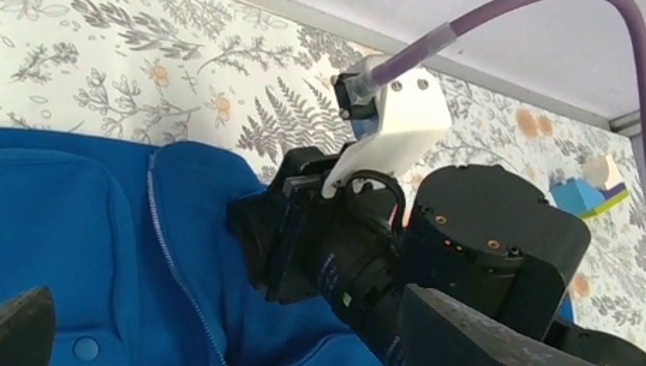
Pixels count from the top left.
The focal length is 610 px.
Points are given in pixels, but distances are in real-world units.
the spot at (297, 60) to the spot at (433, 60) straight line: 19.9 cm.
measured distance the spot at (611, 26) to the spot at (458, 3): 18.7 cm.
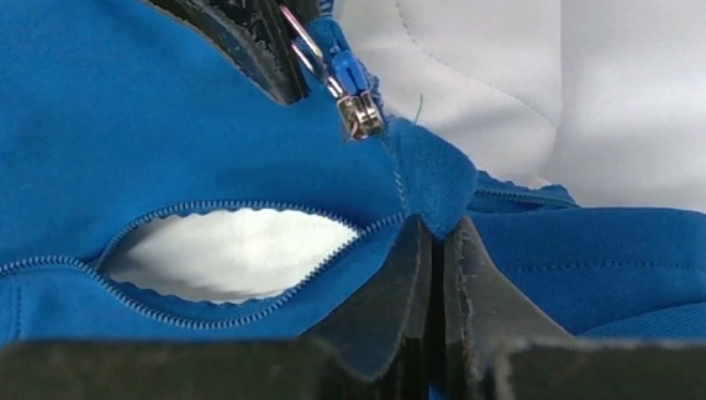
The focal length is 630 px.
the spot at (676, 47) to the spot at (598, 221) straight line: 13.7 cm.
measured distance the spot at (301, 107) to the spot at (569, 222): 14.0 cm.
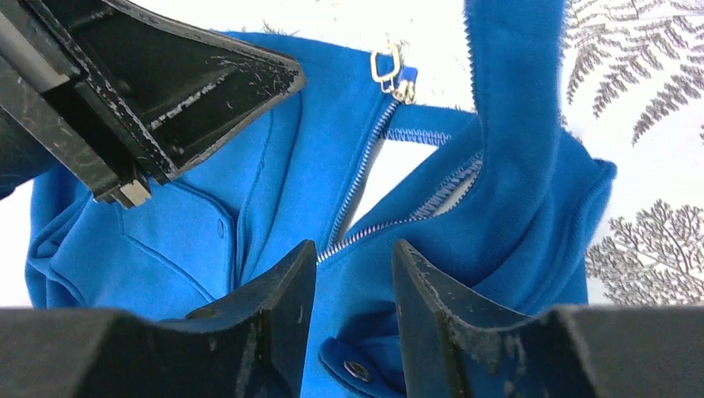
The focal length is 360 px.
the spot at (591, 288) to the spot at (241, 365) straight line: 15.3 cm.
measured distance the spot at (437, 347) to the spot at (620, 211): 12.4 cm.
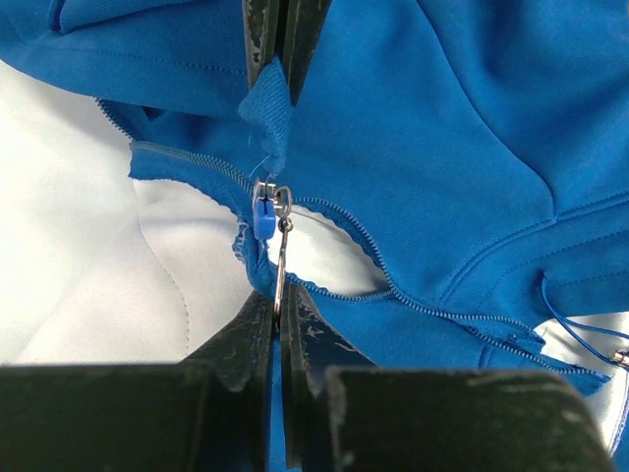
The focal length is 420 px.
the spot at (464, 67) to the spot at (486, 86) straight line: 1.9 cm.
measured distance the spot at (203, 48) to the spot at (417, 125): 16.2 cm.
